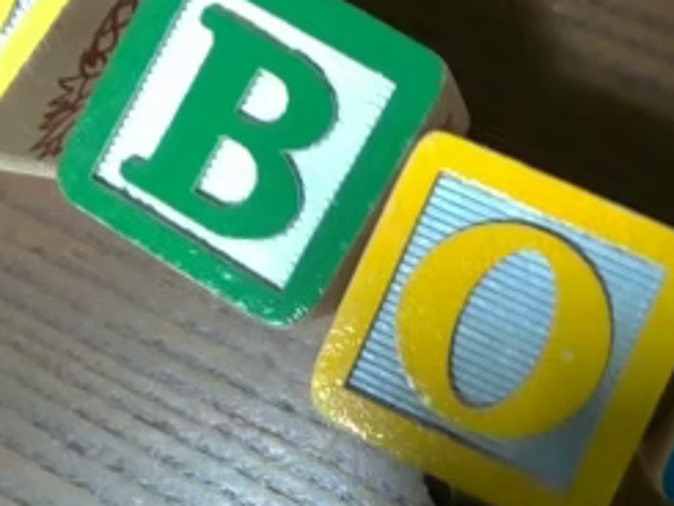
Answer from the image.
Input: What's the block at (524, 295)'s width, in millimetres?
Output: 30 millimetres
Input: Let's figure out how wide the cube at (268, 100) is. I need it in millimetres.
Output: 30 millimetres
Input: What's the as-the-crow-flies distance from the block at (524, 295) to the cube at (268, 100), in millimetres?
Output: 31 millimetres
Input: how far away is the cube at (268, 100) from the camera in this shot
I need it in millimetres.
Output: 86 millimetres
